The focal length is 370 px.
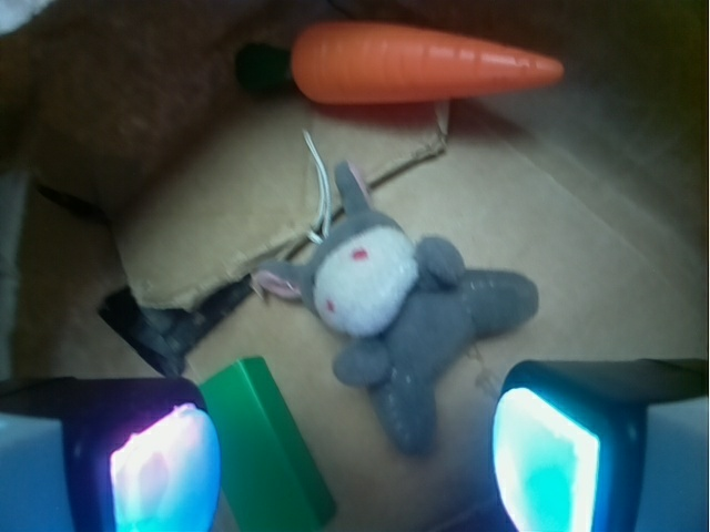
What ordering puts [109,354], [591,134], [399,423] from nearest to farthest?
1. [399,423]
2. [591,134]
3. [109,354]

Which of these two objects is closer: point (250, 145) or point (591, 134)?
point (591, 134)

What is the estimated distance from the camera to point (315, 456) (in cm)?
13.0

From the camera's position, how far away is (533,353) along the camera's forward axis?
0.385 feet

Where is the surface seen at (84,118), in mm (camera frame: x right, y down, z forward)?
(-109, -67, 150)

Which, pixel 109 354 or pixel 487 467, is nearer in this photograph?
pixel 487 467

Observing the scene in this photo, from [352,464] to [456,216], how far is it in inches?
3.78

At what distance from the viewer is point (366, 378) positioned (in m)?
0.097

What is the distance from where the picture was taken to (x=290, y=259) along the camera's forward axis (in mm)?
146

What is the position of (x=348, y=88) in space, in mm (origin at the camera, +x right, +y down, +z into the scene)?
(4, -67, 131)

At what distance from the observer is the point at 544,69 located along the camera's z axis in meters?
0.101

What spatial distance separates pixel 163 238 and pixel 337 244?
3.93 inches

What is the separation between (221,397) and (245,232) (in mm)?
66

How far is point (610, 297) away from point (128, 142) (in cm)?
21.0

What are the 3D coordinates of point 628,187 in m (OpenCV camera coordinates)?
(0.098, -0.028, 0.116)

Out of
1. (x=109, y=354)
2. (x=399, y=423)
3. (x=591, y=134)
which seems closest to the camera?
(x=399, y=423)

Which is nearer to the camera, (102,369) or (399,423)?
(399,423)

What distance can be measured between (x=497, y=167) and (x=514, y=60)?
3.8 cm

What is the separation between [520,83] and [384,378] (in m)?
0.095

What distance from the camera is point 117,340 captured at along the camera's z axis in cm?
14.9

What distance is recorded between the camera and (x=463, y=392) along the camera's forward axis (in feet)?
0.397

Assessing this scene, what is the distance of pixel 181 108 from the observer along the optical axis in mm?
174

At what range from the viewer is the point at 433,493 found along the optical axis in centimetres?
11.8
